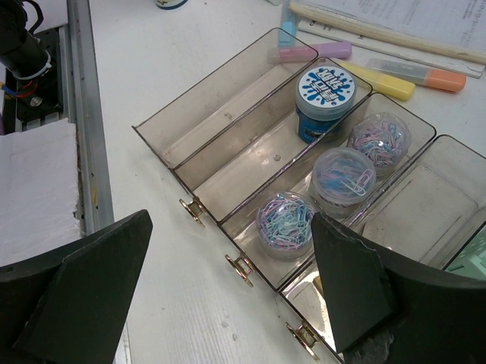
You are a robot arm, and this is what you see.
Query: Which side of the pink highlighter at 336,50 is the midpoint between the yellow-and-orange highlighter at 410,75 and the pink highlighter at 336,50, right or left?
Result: right
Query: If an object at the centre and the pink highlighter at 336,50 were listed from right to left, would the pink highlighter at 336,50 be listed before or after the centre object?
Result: before
